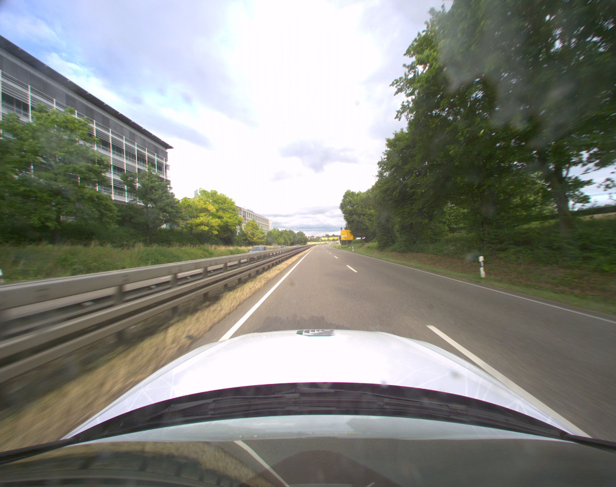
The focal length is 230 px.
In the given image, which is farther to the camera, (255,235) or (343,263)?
(255,235)

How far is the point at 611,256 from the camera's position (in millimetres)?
8335

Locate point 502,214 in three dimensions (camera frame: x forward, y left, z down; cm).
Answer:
(1313, -1086, -156)

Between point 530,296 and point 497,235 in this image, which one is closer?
point 530,296

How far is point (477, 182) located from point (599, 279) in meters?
6.78

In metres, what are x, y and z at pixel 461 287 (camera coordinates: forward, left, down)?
(7.71, -4.99, 1.50)

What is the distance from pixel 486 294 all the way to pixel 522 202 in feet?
29.5

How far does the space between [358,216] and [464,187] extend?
36020 millimetres

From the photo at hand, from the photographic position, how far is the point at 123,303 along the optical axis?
11.5 feet

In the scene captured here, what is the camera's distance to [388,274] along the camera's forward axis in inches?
430

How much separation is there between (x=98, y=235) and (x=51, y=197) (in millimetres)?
6424

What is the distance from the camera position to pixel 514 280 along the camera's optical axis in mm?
10392

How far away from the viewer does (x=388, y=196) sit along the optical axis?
95.1 ft

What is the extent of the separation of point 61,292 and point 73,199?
24.2 meters

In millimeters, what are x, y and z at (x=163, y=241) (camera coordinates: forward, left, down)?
(34728, 22436, -11)

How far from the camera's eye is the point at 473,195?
16.2m

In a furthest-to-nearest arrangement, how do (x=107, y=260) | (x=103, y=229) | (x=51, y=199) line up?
(x=103, y=229) → (x=51, y=199) → (x=107, y=260)

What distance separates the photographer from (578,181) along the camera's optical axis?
33.8ft

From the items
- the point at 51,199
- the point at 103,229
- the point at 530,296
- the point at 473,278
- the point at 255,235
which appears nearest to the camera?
the point at 530,296

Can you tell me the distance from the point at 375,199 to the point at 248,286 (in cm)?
2499

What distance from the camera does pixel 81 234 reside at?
23.8 metres

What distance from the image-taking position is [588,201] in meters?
10.5
